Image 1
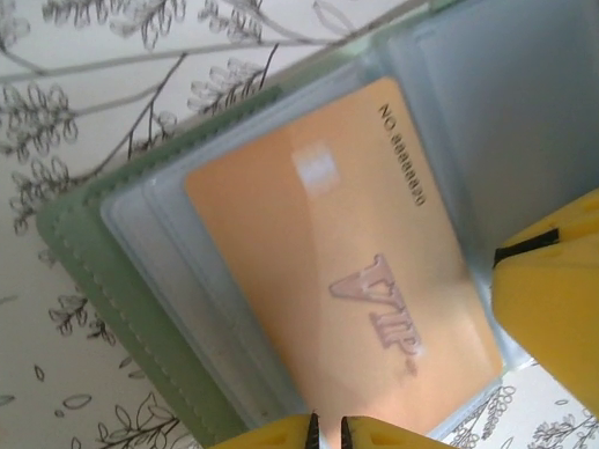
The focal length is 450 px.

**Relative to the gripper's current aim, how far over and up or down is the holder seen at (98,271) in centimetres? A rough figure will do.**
left by 5 cm; up by 3 cm

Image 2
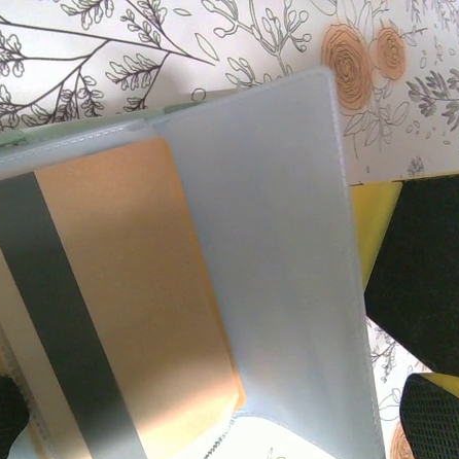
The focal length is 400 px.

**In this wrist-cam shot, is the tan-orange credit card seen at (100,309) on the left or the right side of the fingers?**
left

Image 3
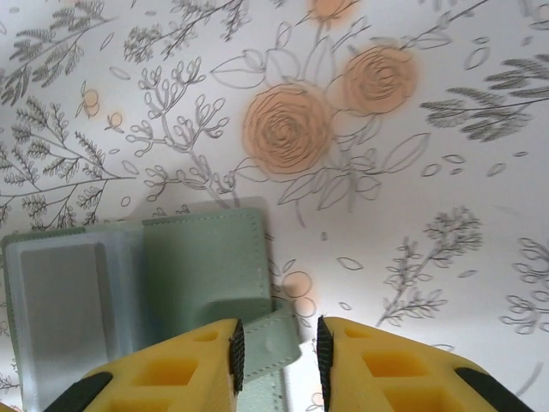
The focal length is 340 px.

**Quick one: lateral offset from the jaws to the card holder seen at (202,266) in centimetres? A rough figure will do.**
left by 3 cm

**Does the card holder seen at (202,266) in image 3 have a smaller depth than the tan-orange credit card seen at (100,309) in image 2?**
no

